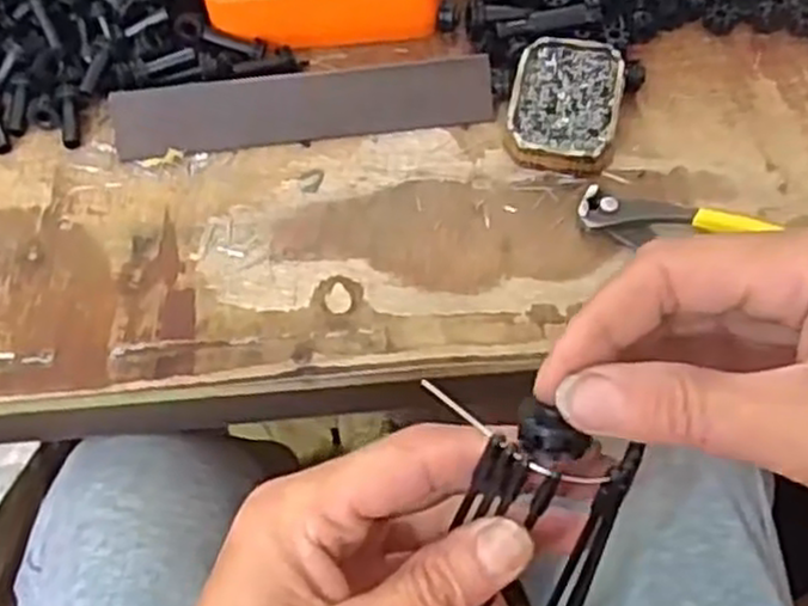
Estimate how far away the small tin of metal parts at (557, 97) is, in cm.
52.2
